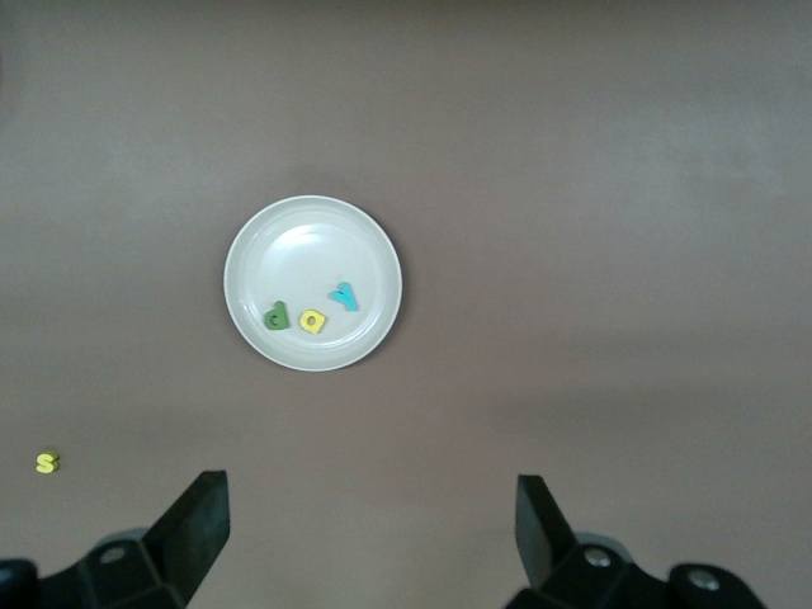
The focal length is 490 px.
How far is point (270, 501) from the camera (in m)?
0.61
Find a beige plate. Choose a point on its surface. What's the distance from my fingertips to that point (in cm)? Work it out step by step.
Where the fingertips would meet: pixel (376, 485), depth ≈ 16.4 cm
Beige plate: pixel (311, 240), depth ≈ 56.6 cm
Forward = object depth − fingertip depth = 56.6 − 16.4 = 40.2 cm
Right of the fingertips ≈ -10.2 cm
Down from the fingertips ≈ -13.6 cm
Straight-line distance = √(forward² + right² + down²) = √(40.2² + (-10.2)² + (-13.6)²) = 43.6 cm
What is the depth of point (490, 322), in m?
0.59
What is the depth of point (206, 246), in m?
0.57
